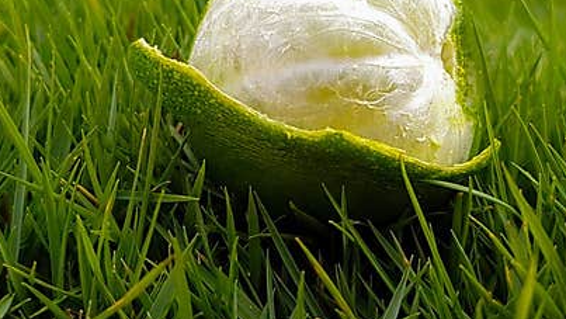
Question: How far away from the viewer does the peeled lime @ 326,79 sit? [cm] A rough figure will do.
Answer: 24 cm.

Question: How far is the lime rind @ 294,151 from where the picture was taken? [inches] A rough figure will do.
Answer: 9 in.

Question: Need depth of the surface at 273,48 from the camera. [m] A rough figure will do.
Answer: 0.24 m.

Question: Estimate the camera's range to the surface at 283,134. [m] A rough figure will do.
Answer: 0.23 m.

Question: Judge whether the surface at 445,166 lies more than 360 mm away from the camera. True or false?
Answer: False.

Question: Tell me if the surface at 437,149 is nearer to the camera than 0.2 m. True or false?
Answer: False.

